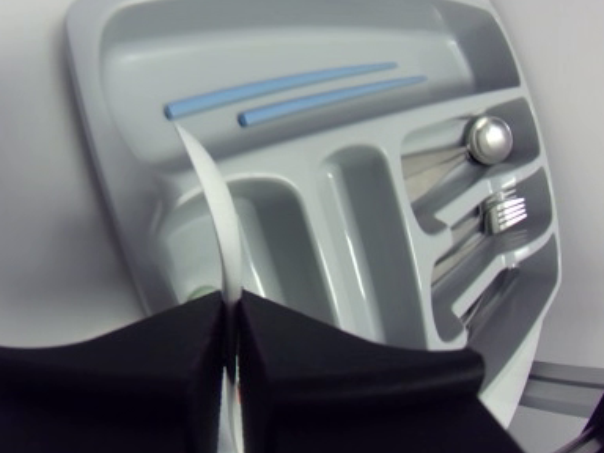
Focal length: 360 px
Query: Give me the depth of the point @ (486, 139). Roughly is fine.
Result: In camera coordinates, the point @ (486, 139) has a depth of 29 cm.
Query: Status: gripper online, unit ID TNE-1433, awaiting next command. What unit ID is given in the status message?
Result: The unit ID given is TNE-1433.
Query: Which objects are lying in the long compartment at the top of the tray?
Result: Two blue sticks resembling chopsticks are lying in the long top compartment of the tray.
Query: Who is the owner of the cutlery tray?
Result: The photo does not show who owns the cutlery tray.
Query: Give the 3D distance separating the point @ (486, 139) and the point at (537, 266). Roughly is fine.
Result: The actual distance between the point @ (486, 139) and the point at (537, 266) is close to 15 cm.
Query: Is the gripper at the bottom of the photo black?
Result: Yes, the gripper is black.
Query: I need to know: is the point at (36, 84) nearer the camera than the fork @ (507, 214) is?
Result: yes
